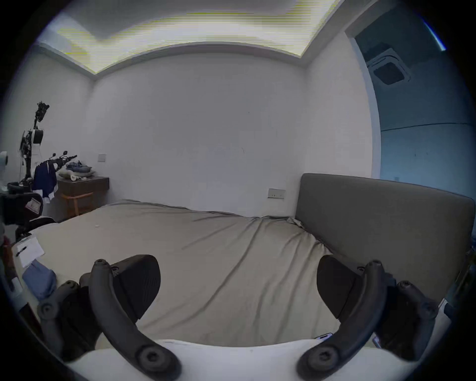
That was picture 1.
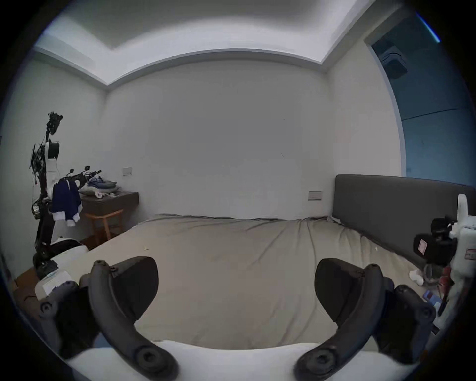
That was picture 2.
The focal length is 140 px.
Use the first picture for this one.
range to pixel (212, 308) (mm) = 355
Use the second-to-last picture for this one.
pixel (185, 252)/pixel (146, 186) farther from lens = pixel (146, 186)
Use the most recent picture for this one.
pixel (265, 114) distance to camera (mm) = 1292
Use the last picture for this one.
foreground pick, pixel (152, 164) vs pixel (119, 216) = pixel (119, 216)
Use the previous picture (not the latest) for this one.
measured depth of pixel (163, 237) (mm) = 757
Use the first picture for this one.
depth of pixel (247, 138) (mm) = 1314
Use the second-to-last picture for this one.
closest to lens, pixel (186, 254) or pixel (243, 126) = pixel (186, 254)
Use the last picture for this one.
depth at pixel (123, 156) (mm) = 1356
